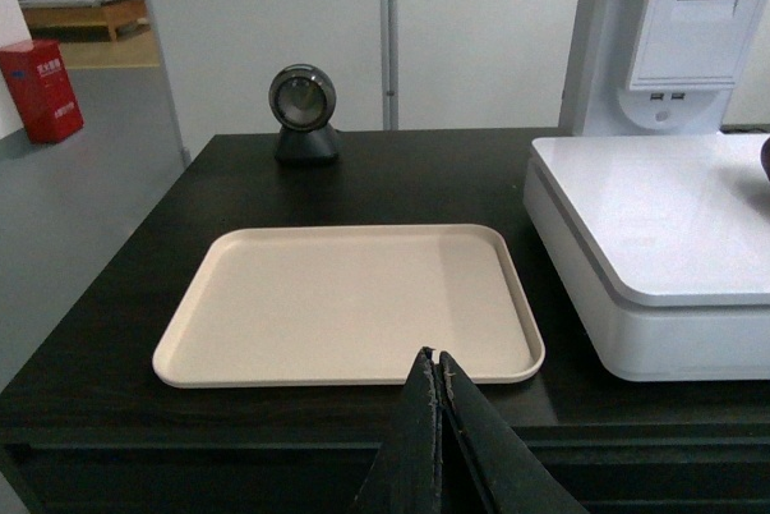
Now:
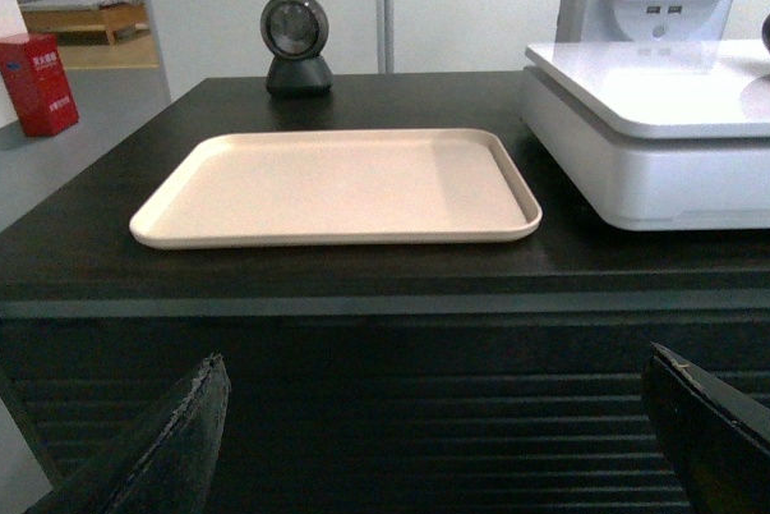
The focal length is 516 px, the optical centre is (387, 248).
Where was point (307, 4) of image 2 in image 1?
[313, 78]
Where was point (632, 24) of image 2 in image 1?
[636, 109]
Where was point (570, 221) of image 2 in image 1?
[571, 353]
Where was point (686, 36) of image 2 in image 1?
[688, 120]
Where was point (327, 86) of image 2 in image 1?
[335, 155]
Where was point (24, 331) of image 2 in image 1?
[56, 465]
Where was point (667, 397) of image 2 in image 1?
on the gripper
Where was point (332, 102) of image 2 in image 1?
[340, 172]
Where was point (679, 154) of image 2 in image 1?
[676, 320]
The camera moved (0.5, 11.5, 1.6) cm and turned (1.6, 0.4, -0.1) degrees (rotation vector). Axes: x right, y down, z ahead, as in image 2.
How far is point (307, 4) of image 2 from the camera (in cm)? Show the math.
In image 1: (313, 78)
Lens distortion: small
Corrected for the turn = (313, 78) rotated by (-1.6, -0.4, 0.1) degrees = (310, 94)
Parallax in y = 94 − 4 = 90 px
Pixels from centre = 94 − 248 = -154 px
Depth = (focal length × move down − pixels from centre × move ahead) ÷ parallax = (516 × 11.5 − (-154) × 1.6) ÷ 90 = (5934 − (-246.4)) ÷ 90 = 6180.4 ÷ 90 = 68.7 cm
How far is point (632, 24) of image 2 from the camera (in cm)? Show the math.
In image 1: (636, 109)
Lens distortion: small
Corrected for the turn = (636, 109) rotated by (-1.6, -0.4, 0.1) degrees = (630, 125)
Parallax in y = 125 − 24 = 101 px
Pixels from centre = 125 − 248 = -123 px
Depth = (focal length × move down − pixels from centre × move ahead) ÷ parallax = (516 × 11.5 − (-123) × 1.6) ÷ 101 = (5934 − (-196.8)) ÷ 101 = 6130.8 ÷ 101 = 60.7 cm
